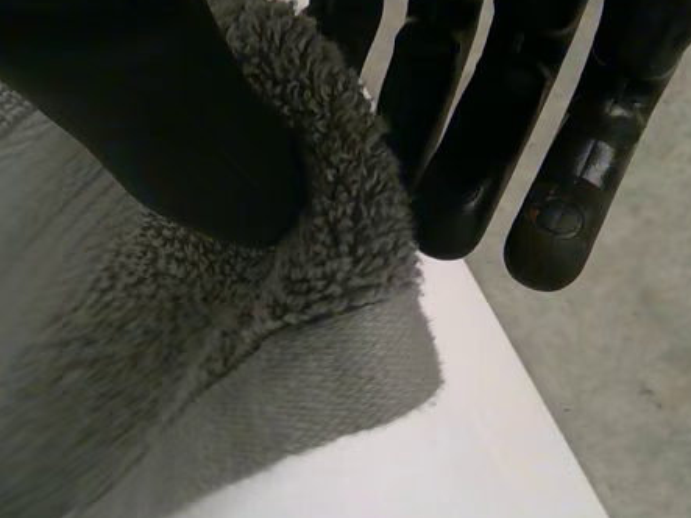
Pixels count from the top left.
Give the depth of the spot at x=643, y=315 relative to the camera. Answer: 632 mm
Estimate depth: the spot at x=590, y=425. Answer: 674 mm
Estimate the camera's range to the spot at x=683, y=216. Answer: 600 mm
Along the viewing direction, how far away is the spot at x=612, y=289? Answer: 646 mm
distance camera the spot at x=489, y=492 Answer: 537 mm
